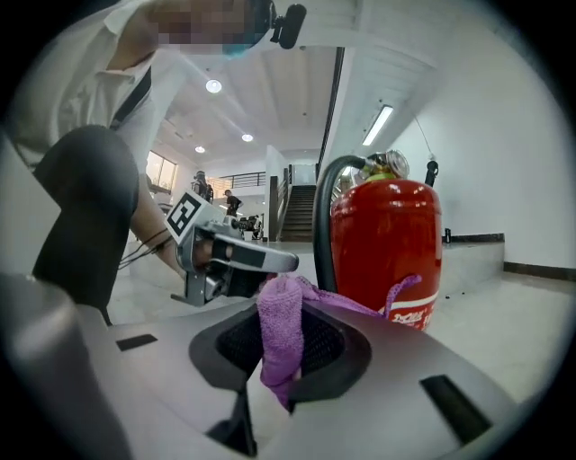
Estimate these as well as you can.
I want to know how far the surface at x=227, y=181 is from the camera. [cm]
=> 688.6 cm
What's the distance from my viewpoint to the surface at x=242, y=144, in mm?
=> 6068 mm
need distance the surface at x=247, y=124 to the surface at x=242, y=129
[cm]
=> 41.9 cm
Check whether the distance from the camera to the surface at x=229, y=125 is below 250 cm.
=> no
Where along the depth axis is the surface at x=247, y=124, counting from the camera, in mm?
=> 4905 mm
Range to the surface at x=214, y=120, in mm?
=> 4444 mm
